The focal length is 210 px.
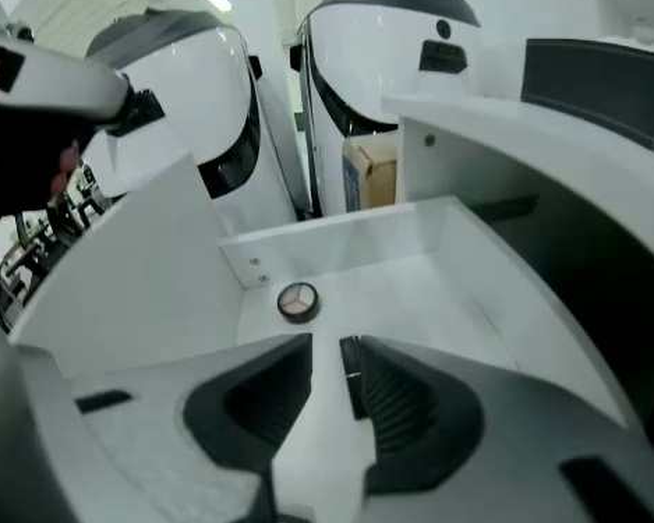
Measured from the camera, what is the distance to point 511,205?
26.8 cm

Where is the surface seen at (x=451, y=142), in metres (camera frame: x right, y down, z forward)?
(0.144, -0.135, 0.196)

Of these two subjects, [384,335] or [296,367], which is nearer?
[296,367]

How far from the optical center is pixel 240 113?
445 millimetres

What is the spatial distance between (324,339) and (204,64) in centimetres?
59.7

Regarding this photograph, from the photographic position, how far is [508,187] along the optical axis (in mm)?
245

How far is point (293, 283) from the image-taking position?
0.26m

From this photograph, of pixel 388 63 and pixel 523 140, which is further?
pixel 388 63

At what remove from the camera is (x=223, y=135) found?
1.408ft

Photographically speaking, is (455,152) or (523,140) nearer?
(523,140)

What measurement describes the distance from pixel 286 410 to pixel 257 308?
0.19 m

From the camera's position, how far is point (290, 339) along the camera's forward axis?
0.357 feet

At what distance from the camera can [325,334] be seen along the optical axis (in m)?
0.23

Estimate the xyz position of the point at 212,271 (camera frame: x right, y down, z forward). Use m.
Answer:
(-0.125, 0.013, 0.218)

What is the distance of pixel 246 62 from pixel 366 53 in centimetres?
38.1

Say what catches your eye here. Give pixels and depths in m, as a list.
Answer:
- slim black makeup stick (352, 380): 0.172 m
- round makeup compact (297, 303): 0.244 m

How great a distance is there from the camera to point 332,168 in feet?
2.02

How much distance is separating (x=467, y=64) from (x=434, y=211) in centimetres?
53.3
